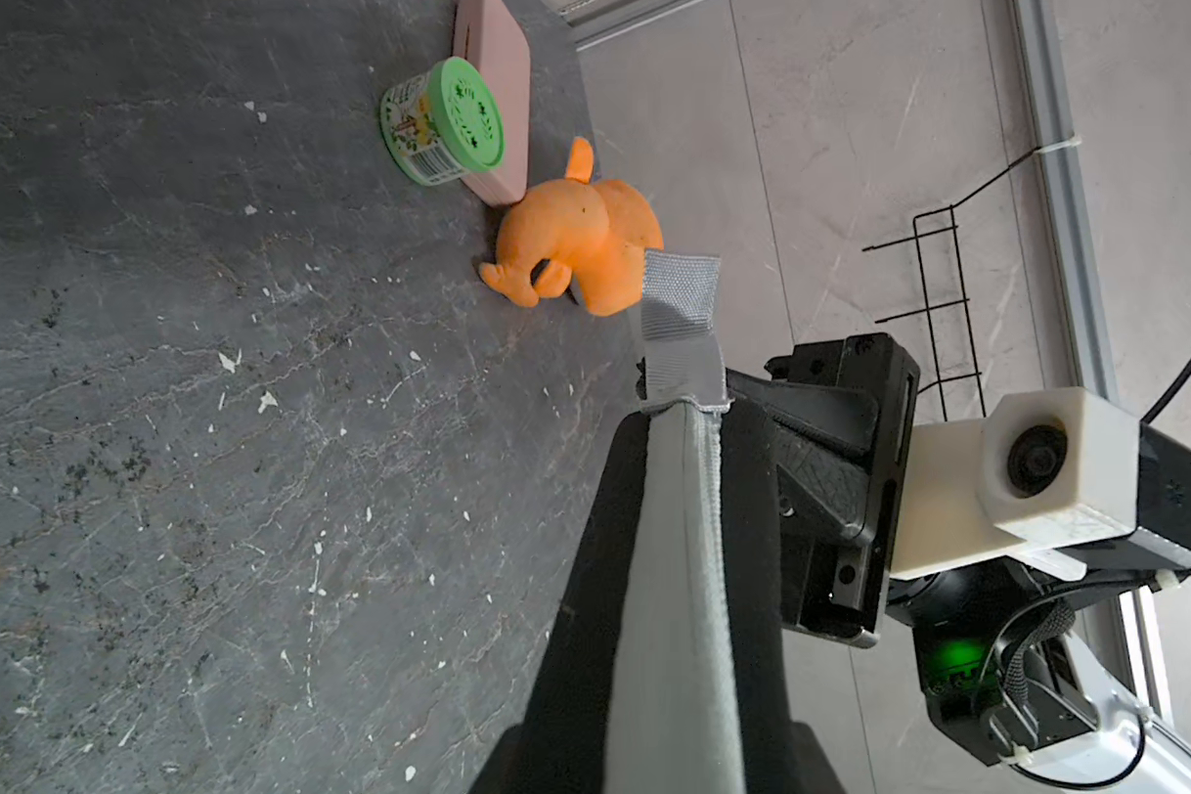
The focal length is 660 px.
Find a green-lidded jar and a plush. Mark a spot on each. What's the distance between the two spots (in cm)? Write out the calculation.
Green-lidded jar: at (439, 117), depth ~ 41.1 cm
Plush: at (583, 227), depth ~ 55.9 cm
Gap in the image plane ~ 7.9 cm
Depth gap = 55.9 - 41.1 = 14.8 cm
Total distance = sqrt(gap in the image plane**2 + depth gap**2) = sqrt(7.9**2 + 14.8**2) = 16.8 cm
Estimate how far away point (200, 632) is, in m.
0.27
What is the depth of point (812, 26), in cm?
73.9
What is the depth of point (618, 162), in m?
0.84
